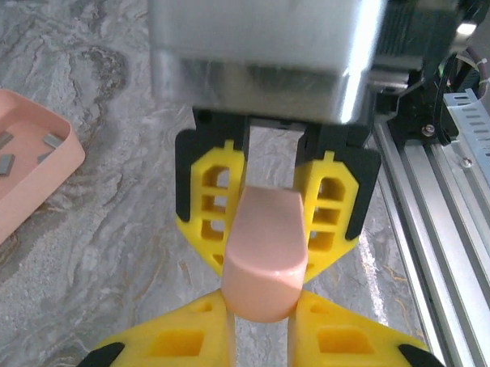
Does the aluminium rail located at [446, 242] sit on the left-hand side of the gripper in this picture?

no

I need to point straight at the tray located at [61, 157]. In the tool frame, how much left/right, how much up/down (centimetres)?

left by 19.8, down by 3.1

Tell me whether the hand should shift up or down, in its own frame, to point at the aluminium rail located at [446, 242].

down

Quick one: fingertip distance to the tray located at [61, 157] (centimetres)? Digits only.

30.5

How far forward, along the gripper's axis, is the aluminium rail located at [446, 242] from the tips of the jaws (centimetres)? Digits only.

17.9

